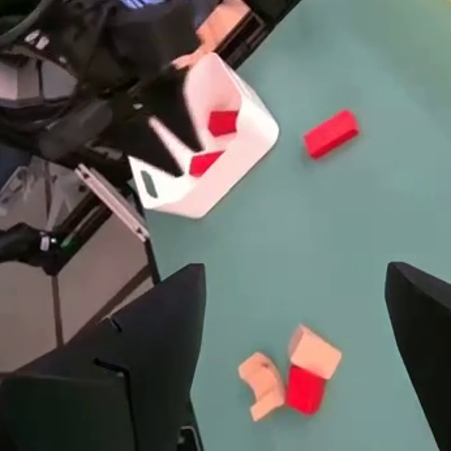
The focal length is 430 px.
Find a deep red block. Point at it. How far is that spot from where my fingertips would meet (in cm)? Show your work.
Where the fingertips would meet: pixel (307, 285), depth ≈ 10.9 cm
Deep red block: pixel (336, 130), depth ≈ 47.3 cm
Ahead = object depth − fingertip depth = 47.3 − 10.9 = 36.4 cm
Right of the fingertips ≈ 6.8 cm
Down from the fingertips ≈ -11.0 cm
Total distance = √(ahead² + right² + down²) = √(36.4² + 6.8² + (-11.0)²) = 38.6 cm
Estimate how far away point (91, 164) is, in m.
0.659
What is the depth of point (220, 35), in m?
0.700
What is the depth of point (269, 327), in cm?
47.4
